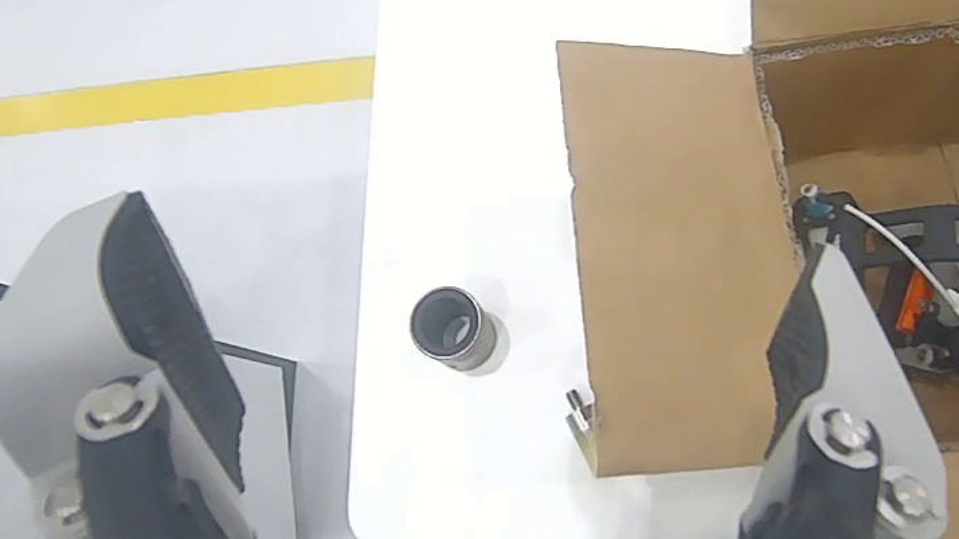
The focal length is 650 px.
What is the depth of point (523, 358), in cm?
50.0
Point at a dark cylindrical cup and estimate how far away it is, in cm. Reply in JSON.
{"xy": [450, 325], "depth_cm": 44.5}
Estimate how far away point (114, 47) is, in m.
1.422
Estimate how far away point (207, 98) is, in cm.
134.5
